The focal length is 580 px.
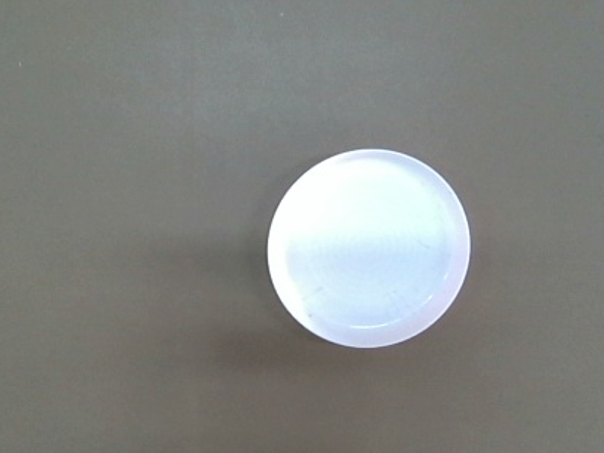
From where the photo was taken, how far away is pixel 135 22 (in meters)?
0.513

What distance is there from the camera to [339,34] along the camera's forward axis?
1.705 ft

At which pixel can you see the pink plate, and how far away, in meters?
[370, 247], 0.535 meters

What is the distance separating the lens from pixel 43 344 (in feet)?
1.787

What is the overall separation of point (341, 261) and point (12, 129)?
0.327 metres

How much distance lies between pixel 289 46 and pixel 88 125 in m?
0.196

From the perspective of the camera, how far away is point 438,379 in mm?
559

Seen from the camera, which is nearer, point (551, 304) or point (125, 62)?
point (125, 62)

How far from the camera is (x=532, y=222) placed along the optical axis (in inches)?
21.41

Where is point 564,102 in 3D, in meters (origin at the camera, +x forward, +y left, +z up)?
(0.532, -0.234, 0.109)

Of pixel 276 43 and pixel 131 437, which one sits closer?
pixel 276 43

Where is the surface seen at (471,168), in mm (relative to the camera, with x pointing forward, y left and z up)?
(536, -154, 52)

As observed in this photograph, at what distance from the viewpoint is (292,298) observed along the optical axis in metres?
0.534

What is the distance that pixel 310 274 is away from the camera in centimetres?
53.6

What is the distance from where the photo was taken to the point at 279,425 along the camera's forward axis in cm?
56.0

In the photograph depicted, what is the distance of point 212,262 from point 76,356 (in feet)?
0.547

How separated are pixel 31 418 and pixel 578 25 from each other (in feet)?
2.077
